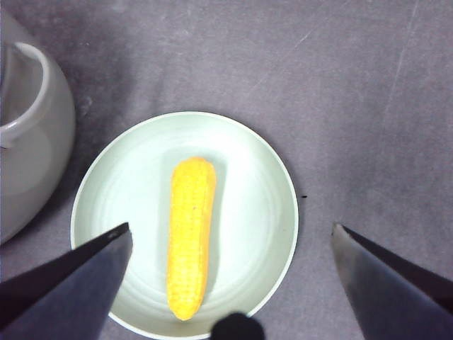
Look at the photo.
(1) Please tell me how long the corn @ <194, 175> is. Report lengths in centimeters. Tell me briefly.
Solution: Estimated 13.3 cm.
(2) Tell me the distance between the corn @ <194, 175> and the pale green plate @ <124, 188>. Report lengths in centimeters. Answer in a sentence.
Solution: I'd say 7.9 cm.
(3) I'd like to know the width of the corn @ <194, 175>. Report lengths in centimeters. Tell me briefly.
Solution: 3.3 cm wide.
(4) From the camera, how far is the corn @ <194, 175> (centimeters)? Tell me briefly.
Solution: Depth: 27.8 cm.
